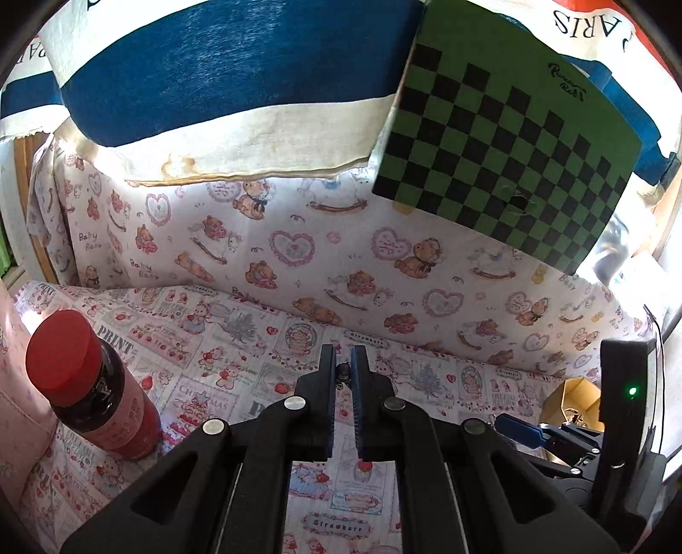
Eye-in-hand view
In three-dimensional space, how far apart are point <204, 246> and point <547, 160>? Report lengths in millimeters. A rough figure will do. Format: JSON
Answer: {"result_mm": 268}
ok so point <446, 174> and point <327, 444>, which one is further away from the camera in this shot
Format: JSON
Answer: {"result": "point <446, 174>"}
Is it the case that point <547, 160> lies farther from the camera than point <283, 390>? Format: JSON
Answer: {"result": false}
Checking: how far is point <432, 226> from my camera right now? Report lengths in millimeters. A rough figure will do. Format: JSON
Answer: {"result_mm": 168}
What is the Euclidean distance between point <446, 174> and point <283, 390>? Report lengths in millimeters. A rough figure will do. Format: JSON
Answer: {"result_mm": 180}
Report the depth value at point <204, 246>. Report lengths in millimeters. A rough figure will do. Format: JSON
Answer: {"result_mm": 213}
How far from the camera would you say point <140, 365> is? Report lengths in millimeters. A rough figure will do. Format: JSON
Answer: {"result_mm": 161}
